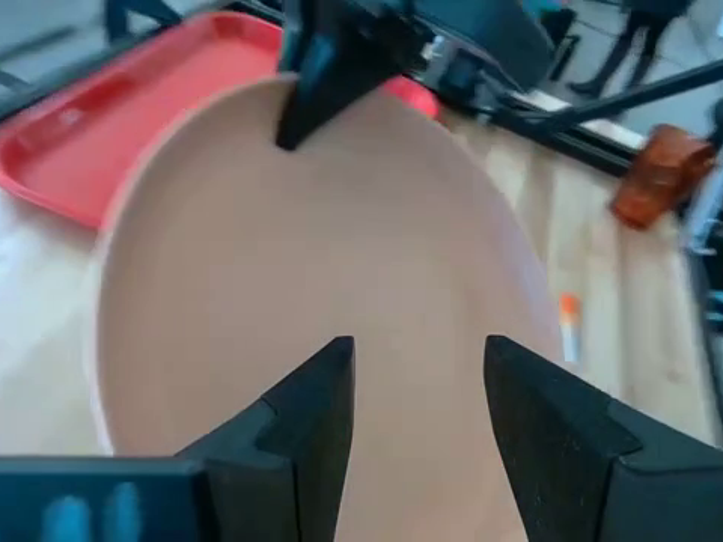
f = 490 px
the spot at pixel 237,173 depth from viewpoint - 22.6 cm
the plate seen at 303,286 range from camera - 23.9 cm
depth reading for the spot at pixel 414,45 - 21.5 cm
